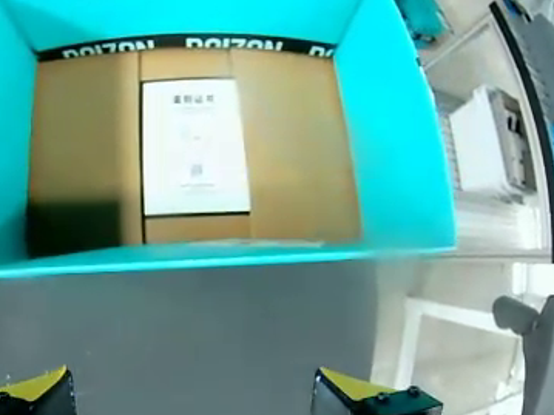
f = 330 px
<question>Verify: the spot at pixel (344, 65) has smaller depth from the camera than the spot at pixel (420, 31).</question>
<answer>yes</answer>
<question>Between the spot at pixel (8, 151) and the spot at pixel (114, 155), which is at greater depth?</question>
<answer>the spot at pixel (114, 155)</answer>
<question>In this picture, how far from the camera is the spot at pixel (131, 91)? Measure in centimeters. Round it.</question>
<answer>34 centimetres</answer>
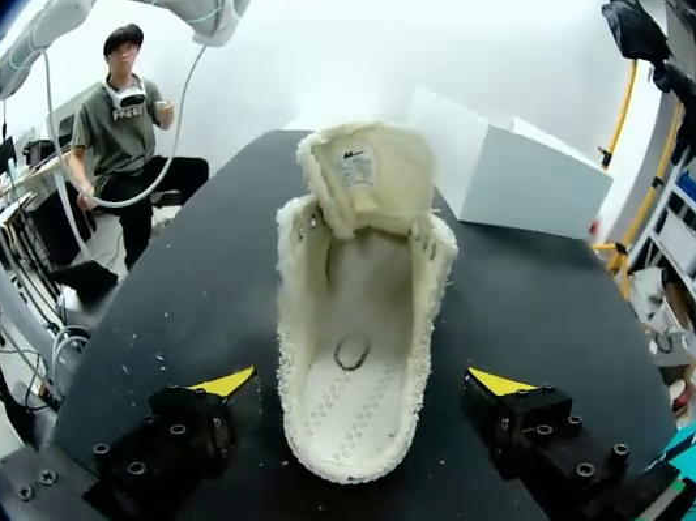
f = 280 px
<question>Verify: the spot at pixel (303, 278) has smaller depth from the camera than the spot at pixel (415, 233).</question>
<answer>yes</answer>
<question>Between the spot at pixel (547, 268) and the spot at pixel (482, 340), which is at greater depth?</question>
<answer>the spot at pixel (547, 268)</answer>
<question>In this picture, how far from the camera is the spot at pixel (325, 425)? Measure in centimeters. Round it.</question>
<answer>14 centimetres</answer>
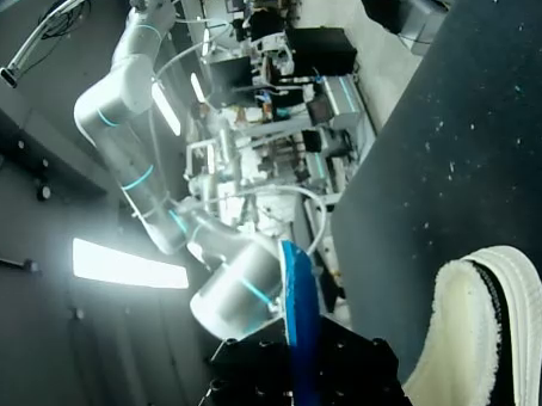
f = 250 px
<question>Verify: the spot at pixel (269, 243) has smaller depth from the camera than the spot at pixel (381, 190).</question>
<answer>no</answer>
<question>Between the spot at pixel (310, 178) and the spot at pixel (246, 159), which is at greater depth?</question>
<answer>the spot at pixel (246, 159)</answer>
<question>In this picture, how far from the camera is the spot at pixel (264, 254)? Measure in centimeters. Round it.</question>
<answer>36 centimetres</answer>
